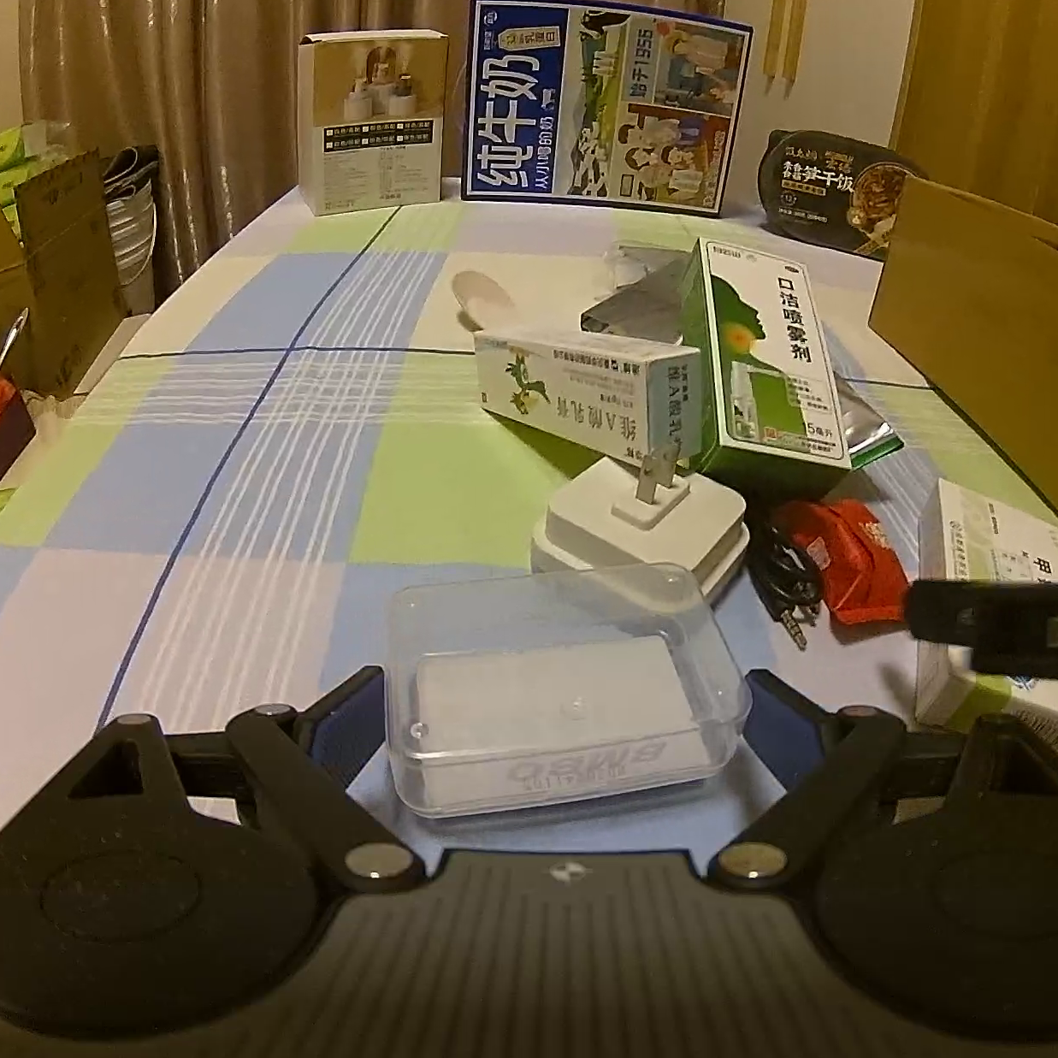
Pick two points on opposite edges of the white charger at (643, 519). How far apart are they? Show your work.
Actual size ≈ 7.1 cm
Edge pixels: (549, 504), (748, 536)
Apparent size = √((748 − 549)² + (536 − 504)²) = 202 px
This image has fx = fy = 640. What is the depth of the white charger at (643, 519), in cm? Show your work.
Distance from the camera = focal length × actual size / apparent size = 640 × 7.1 / 202 = 22.5 cm
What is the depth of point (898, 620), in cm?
21.2
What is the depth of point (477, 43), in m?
0.48
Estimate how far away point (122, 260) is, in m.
1.07
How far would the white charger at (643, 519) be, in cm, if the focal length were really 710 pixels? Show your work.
Distance from the camera = focal length × actual size / apparent size = 710 × 7.1 / 202 = 25.0 cm
